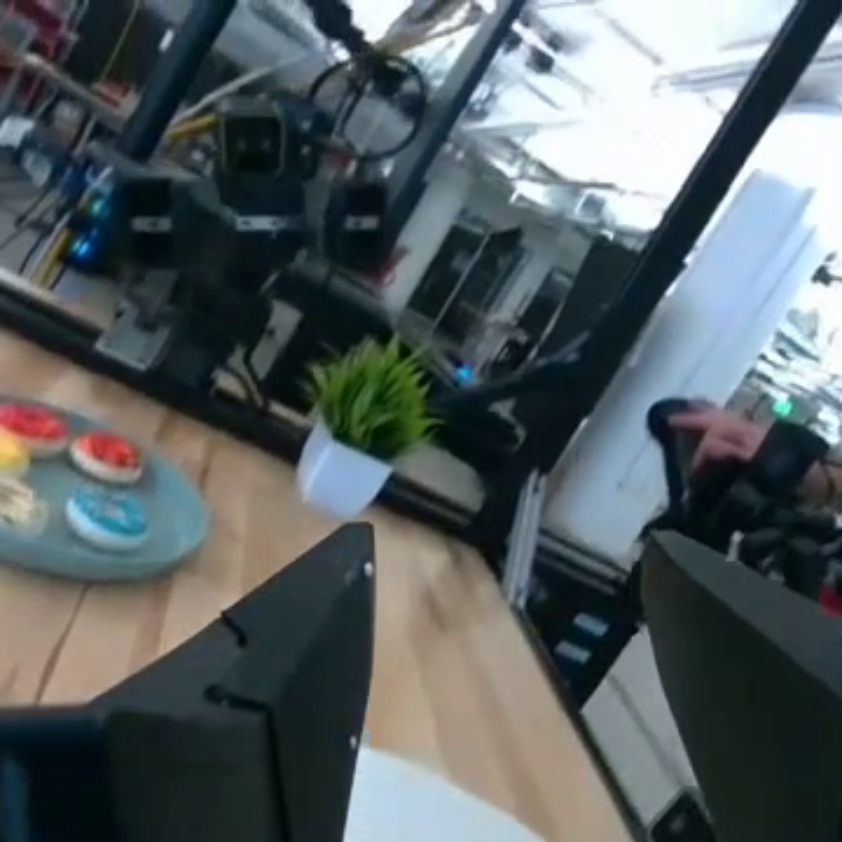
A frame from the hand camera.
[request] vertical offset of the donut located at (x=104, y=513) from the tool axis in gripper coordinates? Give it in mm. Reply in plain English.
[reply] For the arm to point straight at the donut located at (x=104, y=513), its up/down shift in the gripper's frame is 134 millimetres down.
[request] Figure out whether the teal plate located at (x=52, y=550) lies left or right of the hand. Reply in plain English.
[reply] To bring the tool in line with the teal plate, nudge it left.
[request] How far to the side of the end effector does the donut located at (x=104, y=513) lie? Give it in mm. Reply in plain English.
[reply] The arm's lateral step to align the jaws with the donut located at (x=104, y=513) is 206 millimetres left.
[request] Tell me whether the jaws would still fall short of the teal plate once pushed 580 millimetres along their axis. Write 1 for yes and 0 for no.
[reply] 0
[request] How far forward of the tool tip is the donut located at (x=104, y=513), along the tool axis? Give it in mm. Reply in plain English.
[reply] The donut located at (x=104, y=513) lies ahead of the gripper tips, along the gripper axis, by 285 millimetres.
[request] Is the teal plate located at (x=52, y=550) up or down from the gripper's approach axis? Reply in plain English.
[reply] For pointing at the teal plate located at (x=52, y=550), the required vertical shift in the gripper frame is down.
